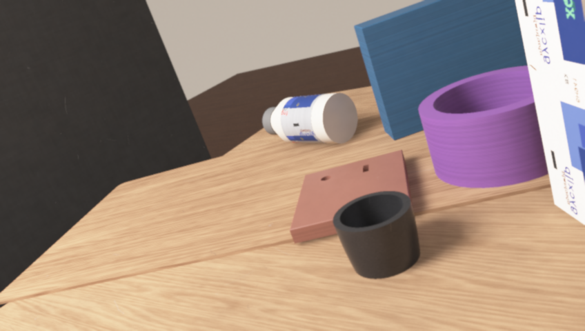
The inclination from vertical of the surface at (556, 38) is 0°.
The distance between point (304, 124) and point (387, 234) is 248 mm.
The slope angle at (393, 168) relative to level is 0°.
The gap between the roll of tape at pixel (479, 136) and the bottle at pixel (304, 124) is 120 mm.
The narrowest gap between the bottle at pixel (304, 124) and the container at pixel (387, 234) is 183 mm.
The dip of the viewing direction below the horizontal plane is 19°.
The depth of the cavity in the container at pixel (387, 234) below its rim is 30 mm.
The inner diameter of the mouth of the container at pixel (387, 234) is 37 mm.
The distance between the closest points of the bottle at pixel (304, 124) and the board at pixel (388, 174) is 70 mm.
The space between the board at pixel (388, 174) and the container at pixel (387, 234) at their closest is 18 mm.
